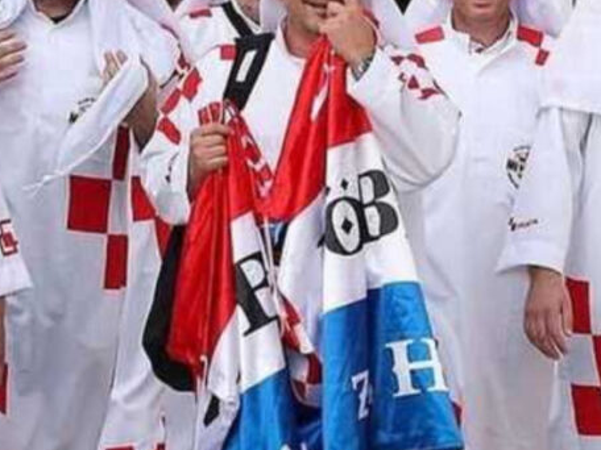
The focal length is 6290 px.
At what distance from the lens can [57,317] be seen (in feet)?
57.4

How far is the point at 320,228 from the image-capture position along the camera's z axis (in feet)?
47.3

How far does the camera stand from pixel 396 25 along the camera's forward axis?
15.4 metres

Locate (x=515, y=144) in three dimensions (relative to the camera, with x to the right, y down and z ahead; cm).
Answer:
(59, -22, 1711)

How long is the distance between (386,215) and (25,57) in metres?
3.23

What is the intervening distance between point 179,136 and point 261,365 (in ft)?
3.18

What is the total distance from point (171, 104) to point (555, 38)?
2.44 m

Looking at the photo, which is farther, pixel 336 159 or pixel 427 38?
pixel 427 38

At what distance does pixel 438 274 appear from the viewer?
17.0 metres

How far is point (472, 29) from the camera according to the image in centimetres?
1739

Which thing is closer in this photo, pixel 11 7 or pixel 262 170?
pixel 262 170

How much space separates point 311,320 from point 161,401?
5570mm

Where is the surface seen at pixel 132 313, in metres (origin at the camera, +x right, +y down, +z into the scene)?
(-0.54, 0.29, 20.21)

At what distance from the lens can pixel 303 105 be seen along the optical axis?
572 inches

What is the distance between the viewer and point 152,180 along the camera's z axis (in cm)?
1512

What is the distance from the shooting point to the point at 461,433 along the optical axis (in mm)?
15324

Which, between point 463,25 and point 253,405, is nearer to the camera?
point 253,405

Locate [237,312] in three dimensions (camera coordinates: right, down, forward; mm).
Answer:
(-143, 200, 14375)

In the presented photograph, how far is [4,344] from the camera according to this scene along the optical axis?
16395mm

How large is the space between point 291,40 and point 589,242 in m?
1.48

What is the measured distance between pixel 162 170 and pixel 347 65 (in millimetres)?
722
